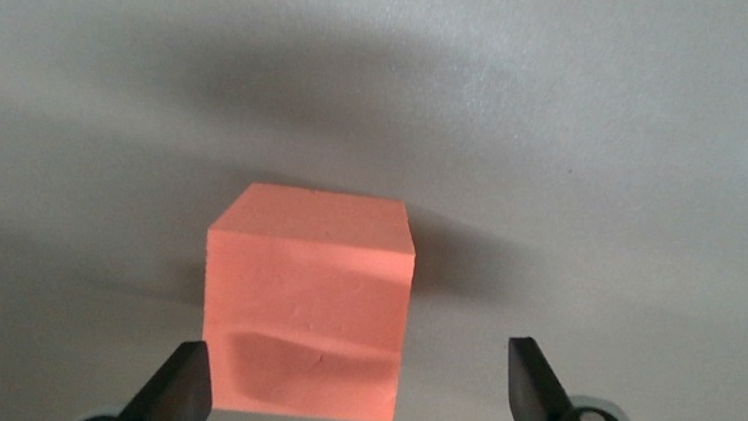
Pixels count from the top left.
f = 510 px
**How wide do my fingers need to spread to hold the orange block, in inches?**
about 2.4 in

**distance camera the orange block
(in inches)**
about 6.0 in

